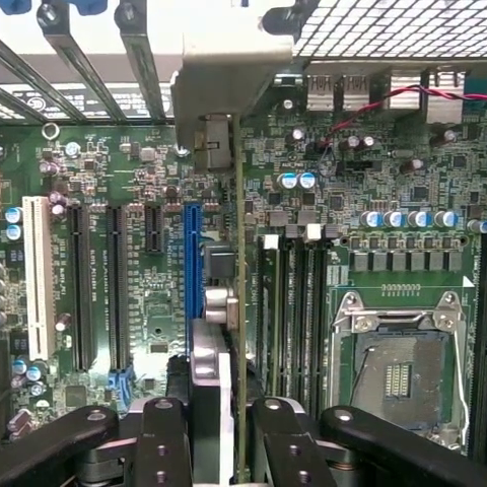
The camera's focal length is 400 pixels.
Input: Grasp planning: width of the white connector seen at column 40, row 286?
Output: I'd estimate 1.3 cm.
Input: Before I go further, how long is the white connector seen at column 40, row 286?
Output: 8.4 cm, roughly.
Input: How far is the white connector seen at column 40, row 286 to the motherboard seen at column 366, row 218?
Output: They're about 17.3 cm apart.
